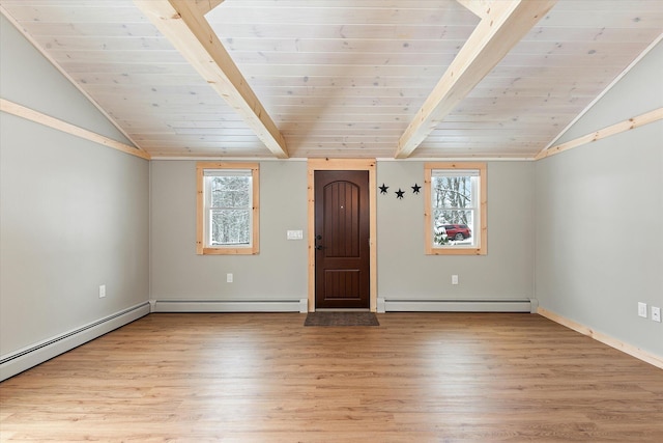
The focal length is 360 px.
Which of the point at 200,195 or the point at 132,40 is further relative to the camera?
the point at 200,195

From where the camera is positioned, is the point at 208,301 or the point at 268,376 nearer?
the point at 268,376

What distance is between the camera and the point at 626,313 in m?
3.36

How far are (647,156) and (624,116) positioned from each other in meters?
0.48

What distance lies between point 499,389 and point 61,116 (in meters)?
4.40

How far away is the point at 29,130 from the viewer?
297cm

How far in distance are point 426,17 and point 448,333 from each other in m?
3.10

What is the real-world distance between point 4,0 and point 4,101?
0.73m

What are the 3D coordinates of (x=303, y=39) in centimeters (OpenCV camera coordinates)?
(-23, -150, 294)

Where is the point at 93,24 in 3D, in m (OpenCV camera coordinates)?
(-1.88, -1.56, 2.82)

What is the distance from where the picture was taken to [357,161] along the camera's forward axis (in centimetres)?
501

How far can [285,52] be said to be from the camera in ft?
10.1

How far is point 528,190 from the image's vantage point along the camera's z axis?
16.3 feet

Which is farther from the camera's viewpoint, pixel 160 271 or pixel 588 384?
pixel 160 271

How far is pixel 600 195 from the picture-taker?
3682 mm

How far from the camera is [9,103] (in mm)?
2771

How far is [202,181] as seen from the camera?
16.3 ft

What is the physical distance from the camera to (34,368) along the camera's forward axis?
9.76 feet

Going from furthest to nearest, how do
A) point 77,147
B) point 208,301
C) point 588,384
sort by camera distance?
point 208,301 > point 77,147 > point 588,384

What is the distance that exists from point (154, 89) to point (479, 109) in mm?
3380

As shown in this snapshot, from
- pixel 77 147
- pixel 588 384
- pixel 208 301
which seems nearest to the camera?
pixel 588 384

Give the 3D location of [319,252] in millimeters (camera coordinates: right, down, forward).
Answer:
(-169, 441, 5062)

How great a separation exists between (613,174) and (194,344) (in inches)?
177
